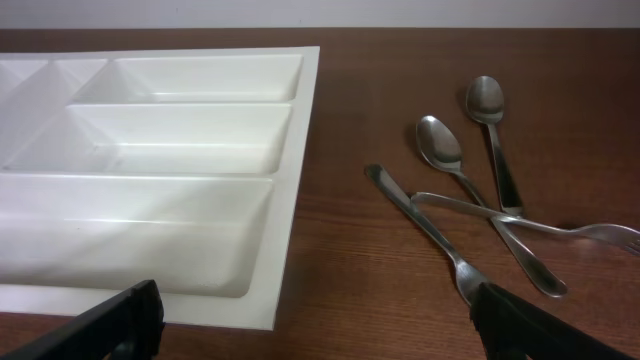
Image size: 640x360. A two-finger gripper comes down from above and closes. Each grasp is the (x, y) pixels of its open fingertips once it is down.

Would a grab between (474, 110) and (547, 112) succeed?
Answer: No

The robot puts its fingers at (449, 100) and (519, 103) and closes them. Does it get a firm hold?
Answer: Yes

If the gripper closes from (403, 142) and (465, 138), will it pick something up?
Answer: Yes

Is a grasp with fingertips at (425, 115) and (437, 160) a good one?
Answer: No

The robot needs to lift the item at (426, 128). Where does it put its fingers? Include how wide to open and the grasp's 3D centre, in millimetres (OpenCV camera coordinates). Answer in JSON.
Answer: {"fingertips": [[402, 142], [470, 142]], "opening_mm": 67, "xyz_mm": [120, -36, 326]}

